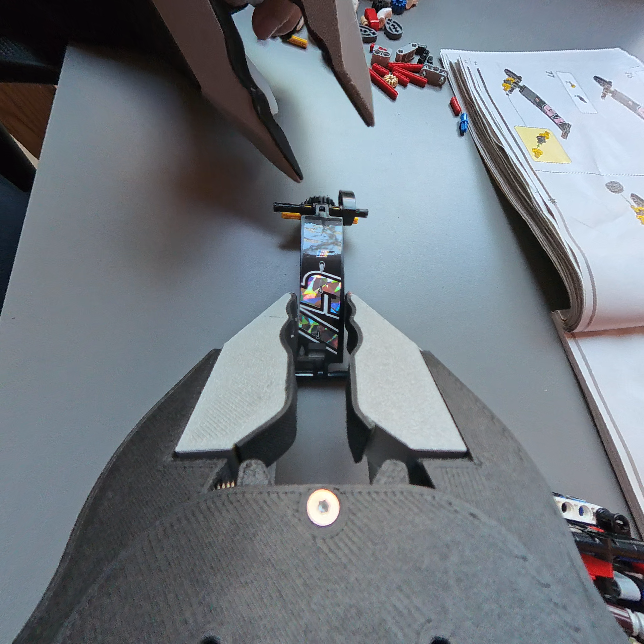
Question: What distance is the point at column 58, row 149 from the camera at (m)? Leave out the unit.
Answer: 0.186

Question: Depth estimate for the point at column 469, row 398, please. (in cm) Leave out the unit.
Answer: 7.7

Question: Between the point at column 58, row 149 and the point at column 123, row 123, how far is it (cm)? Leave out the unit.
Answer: 4.6

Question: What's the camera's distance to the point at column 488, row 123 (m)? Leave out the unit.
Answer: 0.207

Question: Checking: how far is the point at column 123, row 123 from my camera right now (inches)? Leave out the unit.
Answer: 7.7

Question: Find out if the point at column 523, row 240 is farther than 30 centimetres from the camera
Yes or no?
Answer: no

